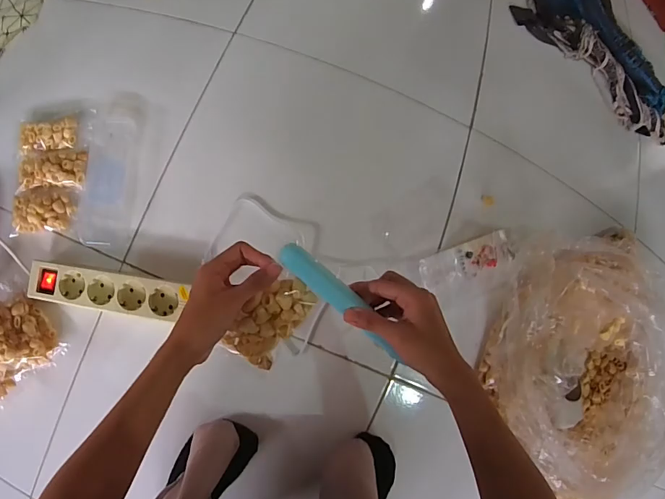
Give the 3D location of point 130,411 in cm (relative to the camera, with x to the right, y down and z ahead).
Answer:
(-15.2, 12.7, 30.2)

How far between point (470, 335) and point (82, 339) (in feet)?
1.78

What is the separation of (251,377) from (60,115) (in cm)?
48.2

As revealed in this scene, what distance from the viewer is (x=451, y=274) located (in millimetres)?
600

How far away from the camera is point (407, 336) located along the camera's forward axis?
36.9cm

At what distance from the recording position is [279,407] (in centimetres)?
55.5

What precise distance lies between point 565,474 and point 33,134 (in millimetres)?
905

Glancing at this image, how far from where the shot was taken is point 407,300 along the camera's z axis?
0.39m

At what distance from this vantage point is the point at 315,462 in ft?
1.83

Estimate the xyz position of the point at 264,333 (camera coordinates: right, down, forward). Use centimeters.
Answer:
(-6.1, 7.7, 40.1)

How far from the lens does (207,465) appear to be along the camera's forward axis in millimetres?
354

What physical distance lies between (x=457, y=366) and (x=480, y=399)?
36 millimetres

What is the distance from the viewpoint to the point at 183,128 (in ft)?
1.98

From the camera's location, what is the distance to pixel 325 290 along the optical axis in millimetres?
393

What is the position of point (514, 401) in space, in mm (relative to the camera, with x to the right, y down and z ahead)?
(253, 189, 532)

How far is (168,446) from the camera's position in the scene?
488mm

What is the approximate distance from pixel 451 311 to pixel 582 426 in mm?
329
